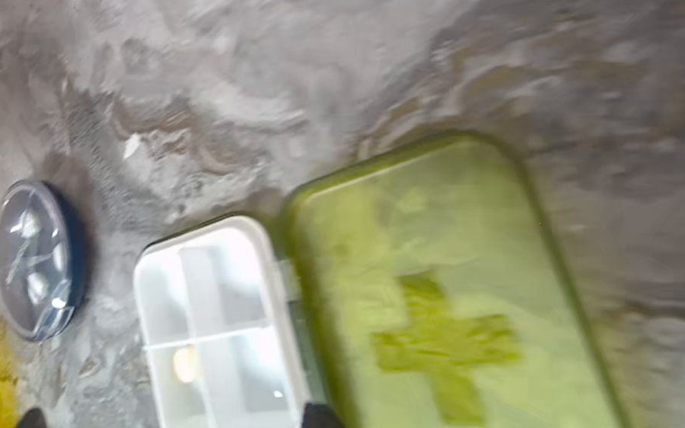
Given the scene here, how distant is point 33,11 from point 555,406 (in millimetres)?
280

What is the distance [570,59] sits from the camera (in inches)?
5.57

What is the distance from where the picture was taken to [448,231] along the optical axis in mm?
156

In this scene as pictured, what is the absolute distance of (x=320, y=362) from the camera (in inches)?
6.86

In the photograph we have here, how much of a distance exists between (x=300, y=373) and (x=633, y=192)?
0.304ft

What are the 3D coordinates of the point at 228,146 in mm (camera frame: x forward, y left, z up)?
(188, 43, 23)

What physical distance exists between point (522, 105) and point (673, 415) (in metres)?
0.07

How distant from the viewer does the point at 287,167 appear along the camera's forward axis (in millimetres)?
178

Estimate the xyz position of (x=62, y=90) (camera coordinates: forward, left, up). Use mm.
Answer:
(235, 144, 59)

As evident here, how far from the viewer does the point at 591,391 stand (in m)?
0.15

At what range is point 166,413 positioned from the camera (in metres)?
0.19

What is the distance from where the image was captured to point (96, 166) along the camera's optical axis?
22.6 centimetres

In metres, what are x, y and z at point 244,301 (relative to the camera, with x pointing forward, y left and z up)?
(0.168, 0.032, -0.027)

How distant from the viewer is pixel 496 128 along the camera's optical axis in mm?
149

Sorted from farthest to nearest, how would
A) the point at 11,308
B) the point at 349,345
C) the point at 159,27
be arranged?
1. the point at 11,308
2. the point at 159,27
3. the point at 349,345

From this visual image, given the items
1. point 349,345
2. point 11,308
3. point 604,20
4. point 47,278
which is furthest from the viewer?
point 11,308

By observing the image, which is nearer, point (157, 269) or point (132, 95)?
point (157, 269)

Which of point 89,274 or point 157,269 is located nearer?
point 157,269

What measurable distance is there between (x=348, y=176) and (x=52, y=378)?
0.20m

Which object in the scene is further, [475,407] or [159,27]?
[159,27]

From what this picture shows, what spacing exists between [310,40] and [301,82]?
1.3 centimetres

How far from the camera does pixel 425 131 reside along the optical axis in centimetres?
15.7

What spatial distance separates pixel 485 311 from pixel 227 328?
0.07m
